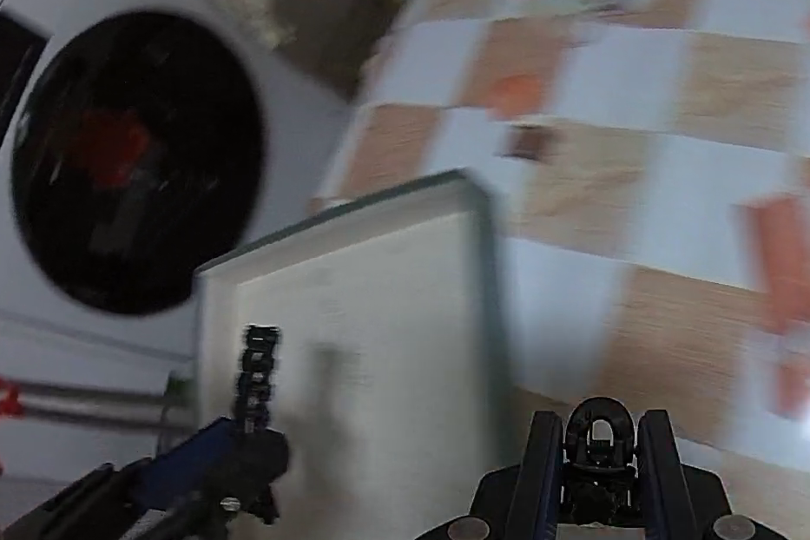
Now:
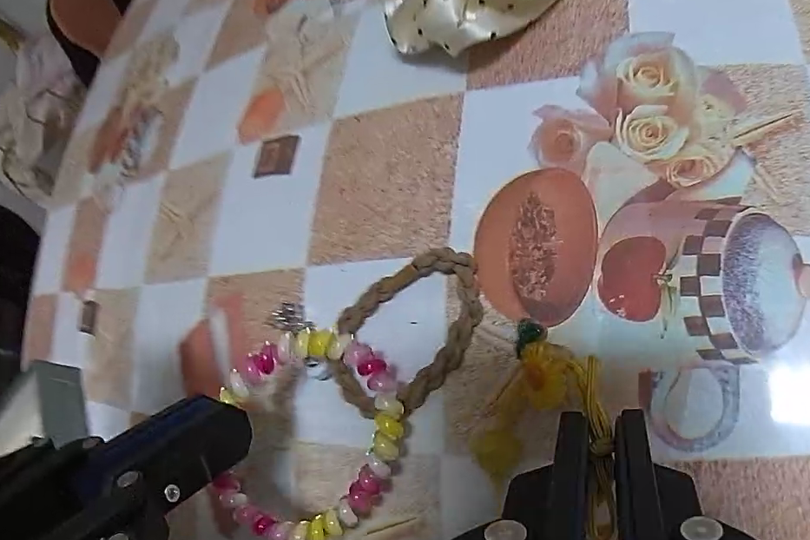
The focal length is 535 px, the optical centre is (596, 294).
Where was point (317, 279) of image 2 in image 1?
out of view
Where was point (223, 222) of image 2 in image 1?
[809, 110]
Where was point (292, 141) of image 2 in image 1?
out of view
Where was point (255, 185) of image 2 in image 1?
out of view
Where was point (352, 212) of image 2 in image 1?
out of view
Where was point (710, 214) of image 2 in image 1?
out of view
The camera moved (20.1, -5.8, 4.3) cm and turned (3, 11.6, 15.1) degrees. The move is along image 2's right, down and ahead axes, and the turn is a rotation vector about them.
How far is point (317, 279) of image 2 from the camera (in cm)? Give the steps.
Match in image 1: out of view, so can't triangulate
Estimated depth ≈ 18.4 cm
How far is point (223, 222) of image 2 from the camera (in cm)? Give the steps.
Match in image 1: (809, 110)
Lens distortion: too large to triangulate
Estimated depth ≈ 20.1 cm
